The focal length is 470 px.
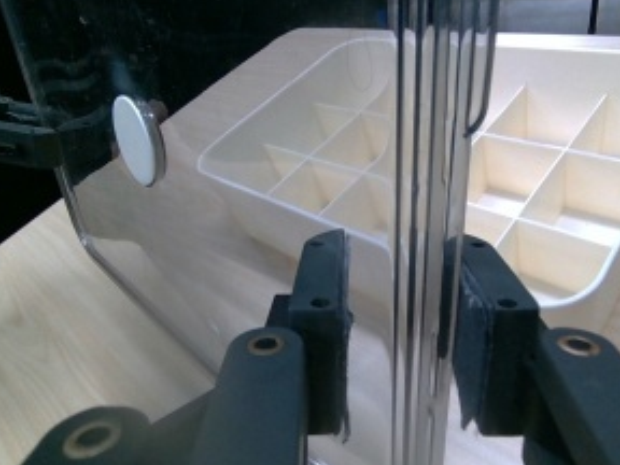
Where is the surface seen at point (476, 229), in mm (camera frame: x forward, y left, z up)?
(275, -101, 2)

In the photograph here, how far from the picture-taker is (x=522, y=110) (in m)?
0.333

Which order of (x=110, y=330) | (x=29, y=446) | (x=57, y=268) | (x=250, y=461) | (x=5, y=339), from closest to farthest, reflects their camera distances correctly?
1. (x=250, y=461)
2. (x=29, y=446)
3. (x=110, y=330)
4. (x=5, y=339)
5. (x=57, y=268)

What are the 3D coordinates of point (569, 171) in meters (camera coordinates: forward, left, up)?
(0.276, -0.161, 0.038)

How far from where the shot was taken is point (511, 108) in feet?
1.066

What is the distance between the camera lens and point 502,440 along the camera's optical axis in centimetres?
21.9

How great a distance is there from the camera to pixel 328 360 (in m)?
0.077

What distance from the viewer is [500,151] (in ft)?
0.999

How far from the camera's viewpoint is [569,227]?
28.7 centimetres

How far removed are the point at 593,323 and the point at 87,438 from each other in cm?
21.1

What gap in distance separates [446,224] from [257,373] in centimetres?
3.9

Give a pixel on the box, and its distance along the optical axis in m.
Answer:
(586, 199), 0.281 m

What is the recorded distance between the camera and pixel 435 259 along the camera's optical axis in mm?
79

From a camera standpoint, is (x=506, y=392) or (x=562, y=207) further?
(x=562, y=207)

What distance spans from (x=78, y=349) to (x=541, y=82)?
407 mm

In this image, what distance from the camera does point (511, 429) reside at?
0.248 ft

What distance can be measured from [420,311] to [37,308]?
0.461m

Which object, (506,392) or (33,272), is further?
(33,272)
